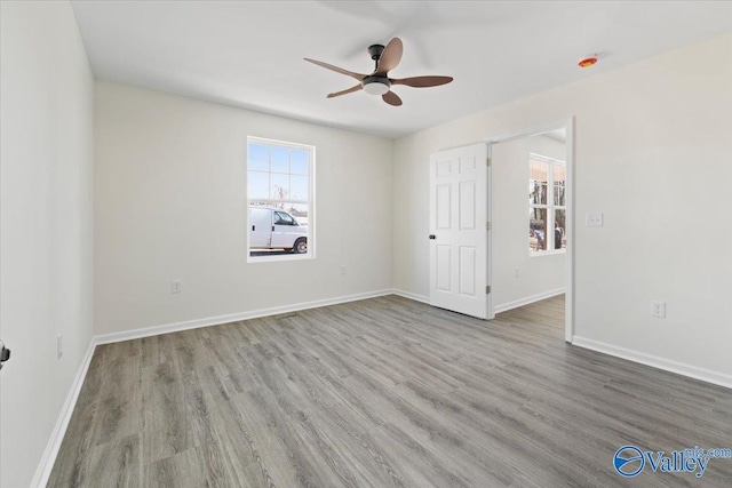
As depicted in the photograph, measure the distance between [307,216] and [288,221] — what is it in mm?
273

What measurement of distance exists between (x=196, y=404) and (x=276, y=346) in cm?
103

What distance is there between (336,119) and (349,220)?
146 cm

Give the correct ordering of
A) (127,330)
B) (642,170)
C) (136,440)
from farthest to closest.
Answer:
(127,330)
(642,170)
(136,440)

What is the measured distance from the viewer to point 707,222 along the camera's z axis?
2.44m

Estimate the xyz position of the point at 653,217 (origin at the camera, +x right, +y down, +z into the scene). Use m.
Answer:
(2.41, -0.22, 2.69)

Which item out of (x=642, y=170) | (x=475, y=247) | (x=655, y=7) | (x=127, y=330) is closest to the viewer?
(x=655, y=7)

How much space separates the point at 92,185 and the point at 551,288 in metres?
6.17

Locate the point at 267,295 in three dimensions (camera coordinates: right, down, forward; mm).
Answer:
(-1295, 674, 4207)

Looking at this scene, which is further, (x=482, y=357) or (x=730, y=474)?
(x=482, y=357)

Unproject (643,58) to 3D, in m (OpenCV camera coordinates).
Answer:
(2.33, -1.55, 2.70)

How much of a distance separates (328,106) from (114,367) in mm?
3354

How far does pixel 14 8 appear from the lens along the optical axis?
4.00ft

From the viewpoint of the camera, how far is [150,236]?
3426mm

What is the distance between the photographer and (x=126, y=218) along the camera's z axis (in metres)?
3.29

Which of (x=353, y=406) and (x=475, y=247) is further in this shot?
(x=475, y=247)

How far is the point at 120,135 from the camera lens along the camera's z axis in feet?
10.7

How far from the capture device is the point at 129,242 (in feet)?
10.9

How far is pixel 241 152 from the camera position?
3.96 meters

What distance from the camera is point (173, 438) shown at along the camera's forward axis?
178cm

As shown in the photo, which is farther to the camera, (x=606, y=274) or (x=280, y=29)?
(x=606, y=274)

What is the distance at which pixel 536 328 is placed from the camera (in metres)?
3.65

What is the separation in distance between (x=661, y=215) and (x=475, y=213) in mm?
1761
